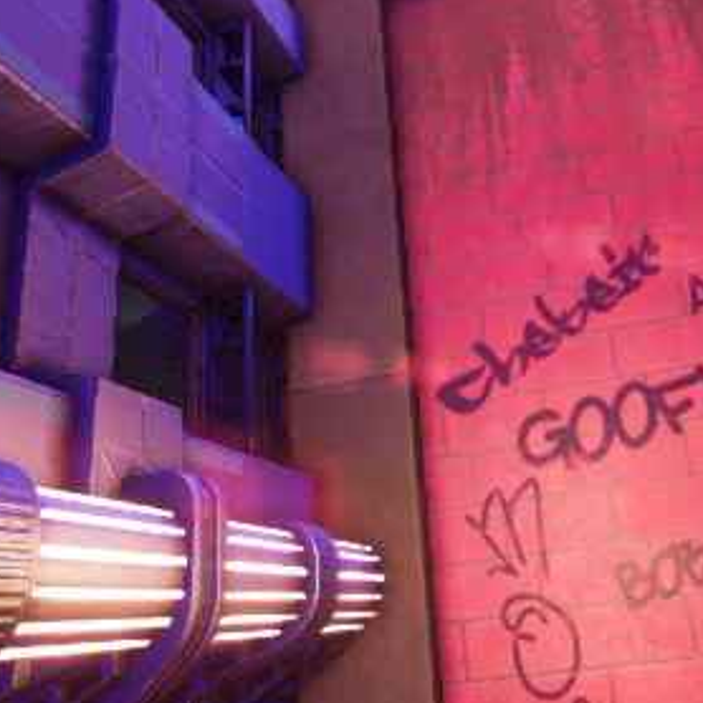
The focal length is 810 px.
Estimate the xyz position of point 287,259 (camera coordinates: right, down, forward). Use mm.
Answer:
(-574, -913, 8064)

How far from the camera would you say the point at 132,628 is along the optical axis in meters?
4.34

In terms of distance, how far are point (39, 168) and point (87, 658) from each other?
302 centimetres

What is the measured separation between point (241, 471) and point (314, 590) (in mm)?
1132

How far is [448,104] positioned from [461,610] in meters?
5.39

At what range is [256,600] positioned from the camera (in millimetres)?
5351

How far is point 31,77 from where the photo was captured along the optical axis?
5.00 m

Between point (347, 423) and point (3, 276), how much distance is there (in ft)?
11.7

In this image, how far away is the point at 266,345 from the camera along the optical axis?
859 cm

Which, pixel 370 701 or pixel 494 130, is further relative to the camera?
pixel 494 130

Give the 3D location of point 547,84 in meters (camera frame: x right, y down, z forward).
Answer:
(2.19, -2.97, 8.61)

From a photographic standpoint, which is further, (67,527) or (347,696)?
(347,696)

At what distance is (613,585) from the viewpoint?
695 centimetres

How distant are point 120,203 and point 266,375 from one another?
2.98m

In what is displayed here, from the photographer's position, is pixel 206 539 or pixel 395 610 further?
pixel 395 610

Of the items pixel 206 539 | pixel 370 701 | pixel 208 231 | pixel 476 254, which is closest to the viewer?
pixel 206 539

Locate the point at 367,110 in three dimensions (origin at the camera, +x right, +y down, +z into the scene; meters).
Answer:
(0.23, -2.70, 9.00)

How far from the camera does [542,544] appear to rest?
7.28m

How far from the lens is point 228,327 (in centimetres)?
790

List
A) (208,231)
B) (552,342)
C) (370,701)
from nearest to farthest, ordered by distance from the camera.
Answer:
(208,231) < (370,701) < (552,342)

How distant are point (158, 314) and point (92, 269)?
1.26 m

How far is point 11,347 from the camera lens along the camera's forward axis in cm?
518

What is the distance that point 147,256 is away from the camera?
6747 millimetres
